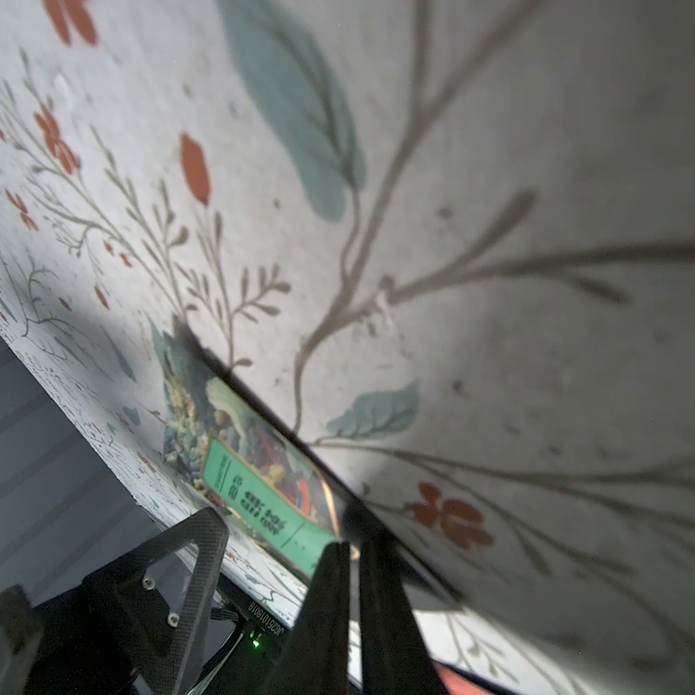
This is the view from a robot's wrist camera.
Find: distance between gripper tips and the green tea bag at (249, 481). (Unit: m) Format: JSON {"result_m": 0.037}
